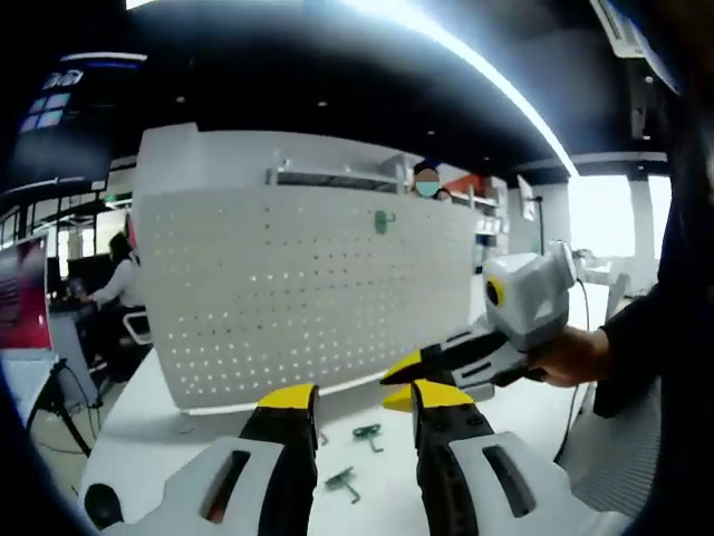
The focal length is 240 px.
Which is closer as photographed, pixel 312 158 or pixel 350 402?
pixel 350 402

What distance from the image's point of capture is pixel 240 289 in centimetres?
32.7

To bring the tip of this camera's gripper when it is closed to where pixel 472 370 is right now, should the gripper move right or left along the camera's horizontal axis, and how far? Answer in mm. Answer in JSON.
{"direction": "right", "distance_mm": 93}

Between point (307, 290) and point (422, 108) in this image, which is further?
point (422, 108)

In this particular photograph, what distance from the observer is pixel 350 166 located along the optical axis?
2980 millimetres

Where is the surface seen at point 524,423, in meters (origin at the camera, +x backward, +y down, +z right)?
(-0.251, 0.237, 0.258)

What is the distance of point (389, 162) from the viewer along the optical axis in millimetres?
2928

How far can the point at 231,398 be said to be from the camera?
0.324 meters

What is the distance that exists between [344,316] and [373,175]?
2435 mm

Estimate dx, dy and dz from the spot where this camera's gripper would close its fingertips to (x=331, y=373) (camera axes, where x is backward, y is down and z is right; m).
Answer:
(-0.291, 0.136, -0.053)

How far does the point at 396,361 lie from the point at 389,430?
194mm

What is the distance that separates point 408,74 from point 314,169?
1453 millimetres

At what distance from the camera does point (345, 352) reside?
1.394 feet

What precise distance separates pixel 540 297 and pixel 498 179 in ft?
17.148

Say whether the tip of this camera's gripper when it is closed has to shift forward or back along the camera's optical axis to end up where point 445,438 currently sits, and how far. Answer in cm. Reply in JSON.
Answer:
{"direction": "back", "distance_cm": 5.8}

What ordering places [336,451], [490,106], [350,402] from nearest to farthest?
[336,451]
[350,402]
[490,106]

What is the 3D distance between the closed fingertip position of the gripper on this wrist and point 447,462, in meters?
0.078

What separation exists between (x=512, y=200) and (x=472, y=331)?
553.7 cm

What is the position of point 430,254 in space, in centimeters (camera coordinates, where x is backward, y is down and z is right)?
(-50.3, -4.3, 15.0)

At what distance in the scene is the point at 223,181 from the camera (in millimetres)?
2258

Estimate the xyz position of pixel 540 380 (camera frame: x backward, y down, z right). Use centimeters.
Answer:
(-17.6, 11.1, 18.6)

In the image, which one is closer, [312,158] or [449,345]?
[449,345]

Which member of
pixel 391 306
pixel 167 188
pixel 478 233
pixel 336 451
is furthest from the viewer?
pixel 478 233

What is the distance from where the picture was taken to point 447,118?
2494 mm

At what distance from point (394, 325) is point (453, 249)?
0.772ft

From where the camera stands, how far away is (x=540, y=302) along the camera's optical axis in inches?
5.32

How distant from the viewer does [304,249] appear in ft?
1.217
